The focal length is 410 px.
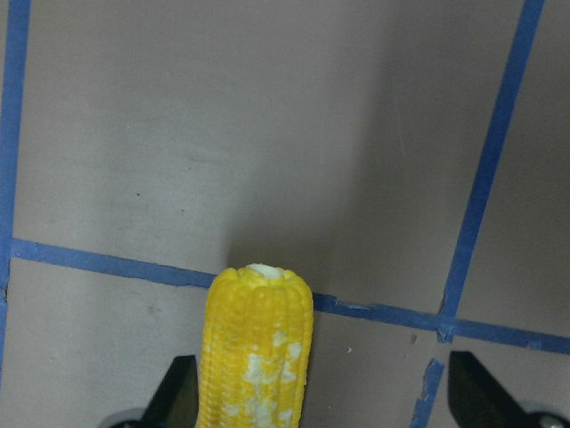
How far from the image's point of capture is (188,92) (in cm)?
20.0

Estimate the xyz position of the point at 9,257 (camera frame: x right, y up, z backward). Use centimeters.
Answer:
(-14.3, -2.1, -21.2)

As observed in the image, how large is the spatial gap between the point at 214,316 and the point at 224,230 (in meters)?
0.048

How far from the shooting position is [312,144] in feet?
0.675

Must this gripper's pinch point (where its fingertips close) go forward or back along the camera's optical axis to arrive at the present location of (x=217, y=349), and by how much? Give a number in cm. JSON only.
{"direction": "forward", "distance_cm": 1.9}

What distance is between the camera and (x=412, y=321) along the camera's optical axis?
0.733ft

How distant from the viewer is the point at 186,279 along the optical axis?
0.709 feet

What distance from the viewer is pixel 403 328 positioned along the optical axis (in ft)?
0.735

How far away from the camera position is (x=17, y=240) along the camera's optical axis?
210 millimetres

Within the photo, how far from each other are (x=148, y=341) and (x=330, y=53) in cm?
17.5

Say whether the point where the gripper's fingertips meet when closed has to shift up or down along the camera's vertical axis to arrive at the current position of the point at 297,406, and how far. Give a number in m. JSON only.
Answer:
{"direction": "down", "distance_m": 0.031}

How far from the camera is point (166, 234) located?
21.2cm

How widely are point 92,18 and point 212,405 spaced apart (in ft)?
0.612

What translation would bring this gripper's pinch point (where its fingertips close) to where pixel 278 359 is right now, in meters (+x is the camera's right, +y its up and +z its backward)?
(-0.016, -0.004, -0.017)

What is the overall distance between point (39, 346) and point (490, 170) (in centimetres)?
25.4

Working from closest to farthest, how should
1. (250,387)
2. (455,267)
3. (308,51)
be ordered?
(250,387) → (308,51) → (455,267)

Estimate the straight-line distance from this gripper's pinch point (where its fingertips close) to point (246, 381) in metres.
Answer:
0.036

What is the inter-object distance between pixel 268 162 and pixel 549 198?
0.480ft

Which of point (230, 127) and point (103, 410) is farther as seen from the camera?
point (103, 410)

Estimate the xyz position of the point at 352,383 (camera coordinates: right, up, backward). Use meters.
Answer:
(0.036, -0.093, -0.229)

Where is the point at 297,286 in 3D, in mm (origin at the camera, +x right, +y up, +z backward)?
(5, -32, -185)

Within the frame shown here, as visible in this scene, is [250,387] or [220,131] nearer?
[250,387]

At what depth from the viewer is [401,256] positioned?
21.7cm

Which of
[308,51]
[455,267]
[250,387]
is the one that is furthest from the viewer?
[455,267]

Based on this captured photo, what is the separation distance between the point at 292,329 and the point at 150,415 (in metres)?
0.077

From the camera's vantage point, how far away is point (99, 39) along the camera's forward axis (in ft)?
0.640

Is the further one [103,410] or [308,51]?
[103,410]
